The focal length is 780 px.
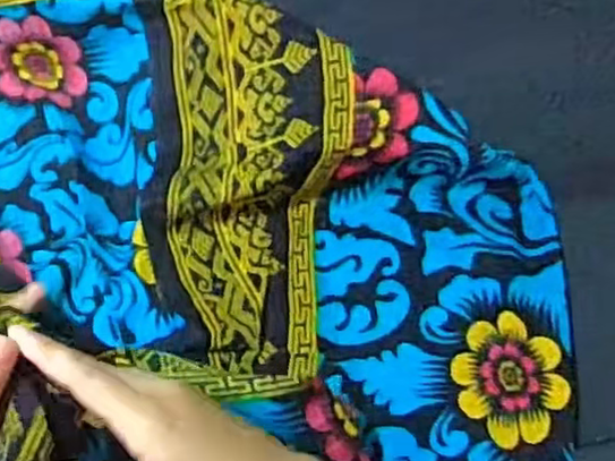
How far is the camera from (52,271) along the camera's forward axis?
0.511 m

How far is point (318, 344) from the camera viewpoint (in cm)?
54.0

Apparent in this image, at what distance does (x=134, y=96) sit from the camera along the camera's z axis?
58.8 cm

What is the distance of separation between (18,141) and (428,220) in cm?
30.9

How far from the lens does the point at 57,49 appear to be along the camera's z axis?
1.906ft

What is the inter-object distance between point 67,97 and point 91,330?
0.638 feet

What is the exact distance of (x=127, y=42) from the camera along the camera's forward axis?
580 mm

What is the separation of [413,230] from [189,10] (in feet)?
0.737

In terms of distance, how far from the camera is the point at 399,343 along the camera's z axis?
1.810ft

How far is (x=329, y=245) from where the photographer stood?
1.898ft

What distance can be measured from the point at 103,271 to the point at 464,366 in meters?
0.250

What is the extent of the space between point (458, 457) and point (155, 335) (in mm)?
204

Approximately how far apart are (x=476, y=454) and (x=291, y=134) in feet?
0.780

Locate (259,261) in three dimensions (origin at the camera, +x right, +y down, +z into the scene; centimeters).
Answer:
(-3.6, 2.2, 54.9)

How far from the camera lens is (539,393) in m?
0.528

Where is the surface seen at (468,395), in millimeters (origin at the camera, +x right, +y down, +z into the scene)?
(98, 108, 524)

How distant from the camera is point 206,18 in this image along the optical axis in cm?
56.8

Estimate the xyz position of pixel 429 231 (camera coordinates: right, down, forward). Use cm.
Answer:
(8.1, 0.4, 59.7)
